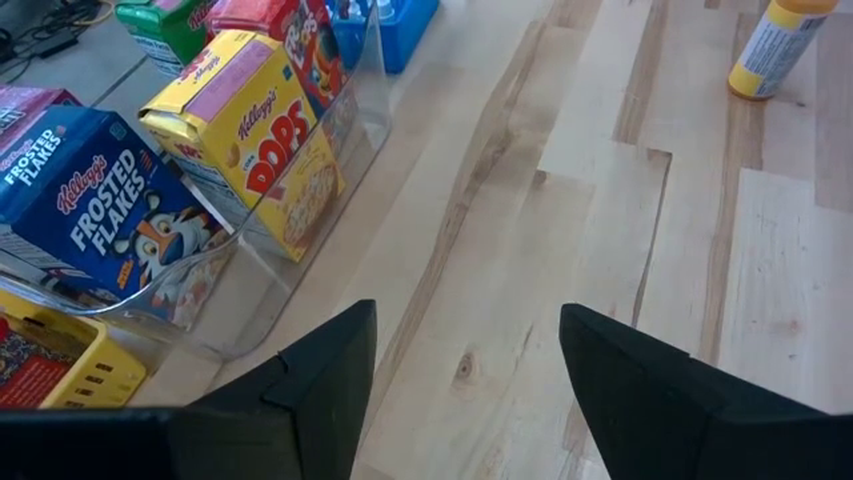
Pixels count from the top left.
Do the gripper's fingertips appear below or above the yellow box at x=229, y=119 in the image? Below
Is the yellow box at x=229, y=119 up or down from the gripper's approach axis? Up
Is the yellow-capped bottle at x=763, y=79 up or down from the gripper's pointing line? Up
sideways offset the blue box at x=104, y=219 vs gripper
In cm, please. 17.3 centimeters left
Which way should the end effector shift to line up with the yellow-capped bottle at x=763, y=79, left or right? Right
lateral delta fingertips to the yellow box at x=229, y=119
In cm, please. 10.8 centimeters left
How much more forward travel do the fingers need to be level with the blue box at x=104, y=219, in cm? 10.7 centimeters
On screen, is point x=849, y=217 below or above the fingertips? Above
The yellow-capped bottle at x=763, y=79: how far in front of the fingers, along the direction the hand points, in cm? 23.6 centimeters
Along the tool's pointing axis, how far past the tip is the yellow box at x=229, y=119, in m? 0.119 meters
